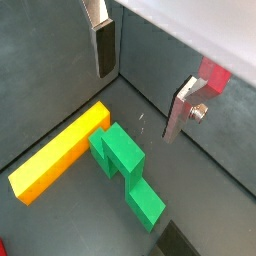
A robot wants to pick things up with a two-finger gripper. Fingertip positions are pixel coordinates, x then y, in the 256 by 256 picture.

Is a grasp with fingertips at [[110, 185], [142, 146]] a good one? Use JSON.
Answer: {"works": true}

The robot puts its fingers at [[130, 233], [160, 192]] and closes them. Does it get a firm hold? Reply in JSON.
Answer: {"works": false, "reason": "off_balance"}

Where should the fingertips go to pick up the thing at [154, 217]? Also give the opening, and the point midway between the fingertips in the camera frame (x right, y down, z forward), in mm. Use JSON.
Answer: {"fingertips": [[104, 179], [139, 142]], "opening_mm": 74, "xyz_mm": [-3, 36, 245]}

